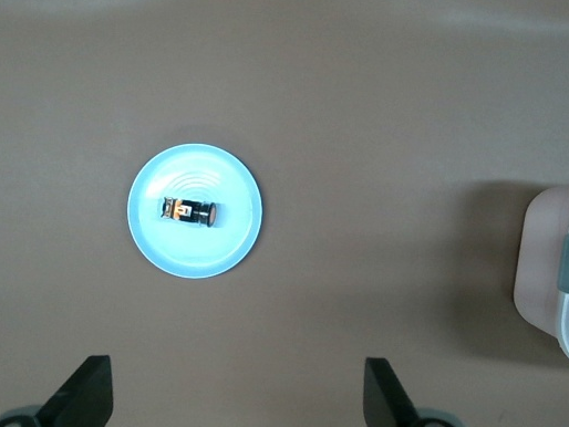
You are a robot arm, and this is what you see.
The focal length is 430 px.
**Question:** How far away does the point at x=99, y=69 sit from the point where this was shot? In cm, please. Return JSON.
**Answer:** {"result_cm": 59.5}

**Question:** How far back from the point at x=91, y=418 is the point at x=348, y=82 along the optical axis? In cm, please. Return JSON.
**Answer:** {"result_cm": 47.8}

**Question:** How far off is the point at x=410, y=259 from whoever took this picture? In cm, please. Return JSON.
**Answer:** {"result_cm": 61.4}

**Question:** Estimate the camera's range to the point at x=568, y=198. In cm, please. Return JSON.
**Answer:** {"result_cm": 51.2}

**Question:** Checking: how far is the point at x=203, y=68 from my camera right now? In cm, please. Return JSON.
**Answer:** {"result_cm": 60.1}

